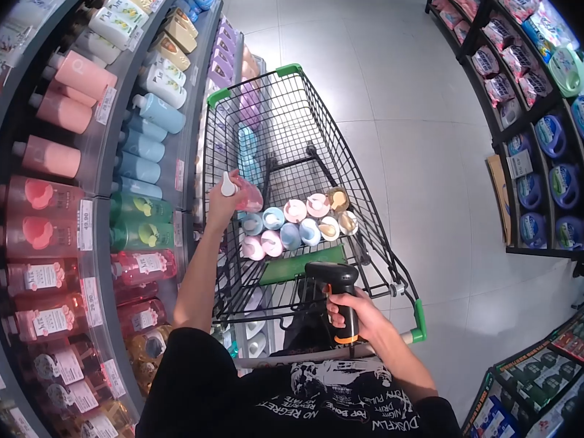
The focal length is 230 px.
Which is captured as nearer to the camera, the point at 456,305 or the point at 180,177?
the point at 180,177

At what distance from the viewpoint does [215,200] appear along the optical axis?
47.1 cm

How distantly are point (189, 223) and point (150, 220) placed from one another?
13.5 centimetres

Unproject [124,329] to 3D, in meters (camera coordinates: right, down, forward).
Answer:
(-0.479, 0.317, 0.450)

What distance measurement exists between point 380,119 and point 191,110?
1.143m

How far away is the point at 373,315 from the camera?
33.3cm

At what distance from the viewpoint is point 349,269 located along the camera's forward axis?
1.252 ft

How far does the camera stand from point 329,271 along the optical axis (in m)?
0.395

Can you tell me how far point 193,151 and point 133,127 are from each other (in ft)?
0.743

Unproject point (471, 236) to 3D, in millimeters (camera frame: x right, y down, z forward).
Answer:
(1171, 108, 1106)

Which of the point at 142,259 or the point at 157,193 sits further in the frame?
the point at 157,193

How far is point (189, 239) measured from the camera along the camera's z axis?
2.135 ft

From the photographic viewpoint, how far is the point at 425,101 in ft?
3.899

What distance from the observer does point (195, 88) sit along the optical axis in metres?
0.671

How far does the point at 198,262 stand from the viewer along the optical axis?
40.1 centimetres

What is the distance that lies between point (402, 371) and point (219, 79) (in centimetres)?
122.6

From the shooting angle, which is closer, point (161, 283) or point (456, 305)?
point (161, 283)

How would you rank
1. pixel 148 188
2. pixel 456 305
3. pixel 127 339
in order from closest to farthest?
1. pixel 127 339
2. pixel 148 188
3. pixel 456 305

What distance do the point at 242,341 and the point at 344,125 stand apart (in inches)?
55.73

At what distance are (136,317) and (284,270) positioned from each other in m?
0.483

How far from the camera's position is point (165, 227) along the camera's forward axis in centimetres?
58.9

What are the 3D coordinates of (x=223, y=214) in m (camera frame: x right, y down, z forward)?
(-0.144, -0.010, 0.454)

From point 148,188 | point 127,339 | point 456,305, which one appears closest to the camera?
point 127,339
